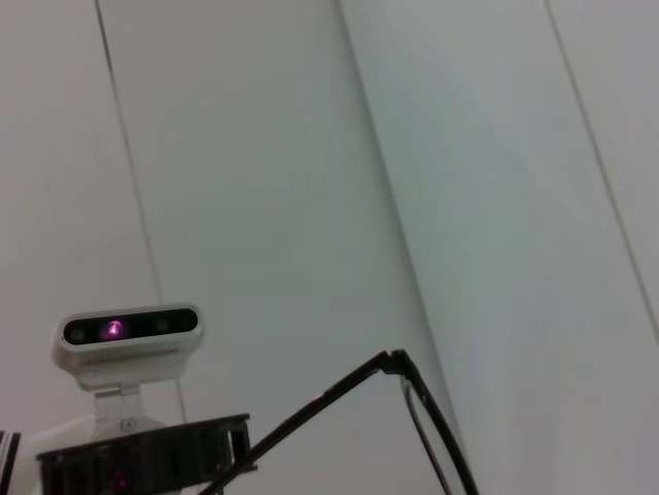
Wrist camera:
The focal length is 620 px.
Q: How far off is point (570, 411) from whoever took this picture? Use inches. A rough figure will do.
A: 25
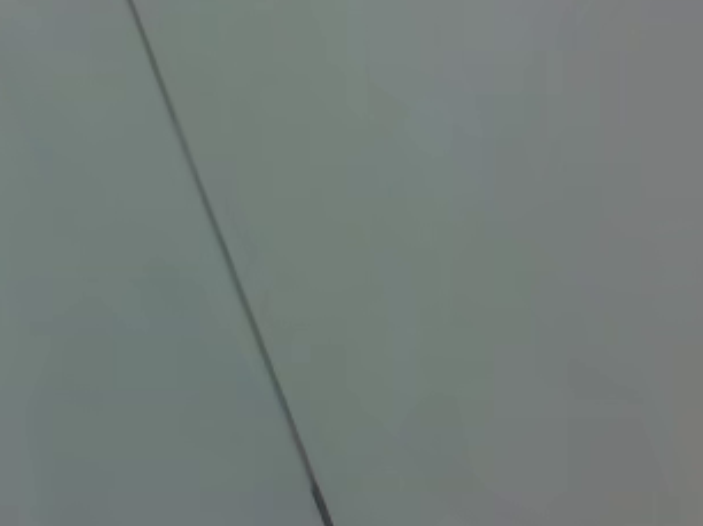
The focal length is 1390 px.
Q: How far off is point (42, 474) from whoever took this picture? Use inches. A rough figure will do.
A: 33
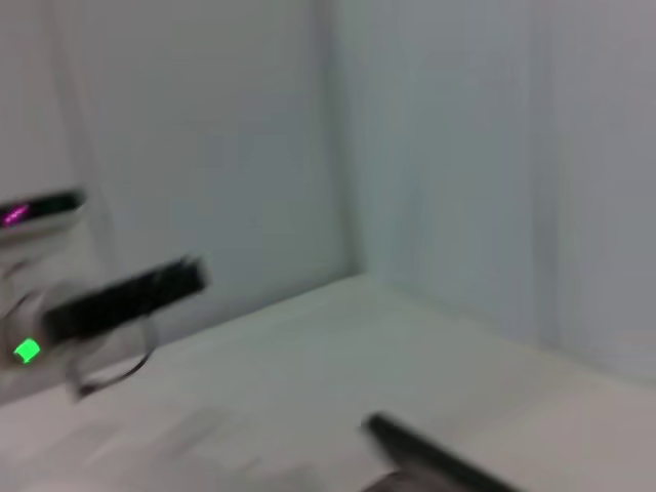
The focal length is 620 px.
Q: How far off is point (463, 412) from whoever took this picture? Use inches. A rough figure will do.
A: 23
